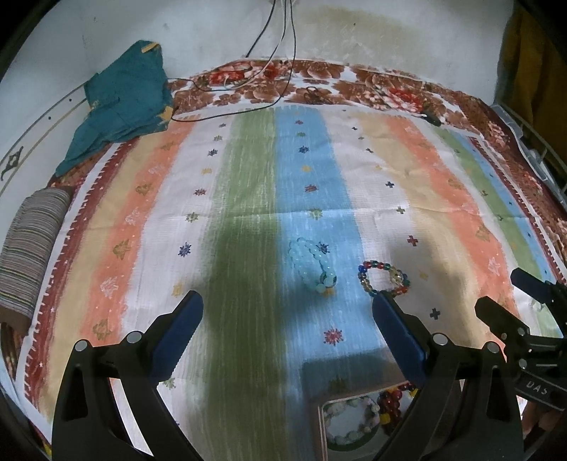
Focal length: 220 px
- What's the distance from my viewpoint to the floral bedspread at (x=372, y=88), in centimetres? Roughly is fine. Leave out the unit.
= 63
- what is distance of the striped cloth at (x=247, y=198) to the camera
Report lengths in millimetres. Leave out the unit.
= 345
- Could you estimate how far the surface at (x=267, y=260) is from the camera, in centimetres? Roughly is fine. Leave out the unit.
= 28
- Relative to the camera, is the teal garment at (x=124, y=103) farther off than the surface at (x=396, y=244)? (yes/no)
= yes
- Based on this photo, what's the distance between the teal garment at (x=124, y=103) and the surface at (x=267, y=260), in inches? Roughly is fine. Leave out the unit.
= 28
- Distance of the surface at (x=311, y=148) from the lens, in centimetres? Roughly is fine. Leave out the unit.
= 43
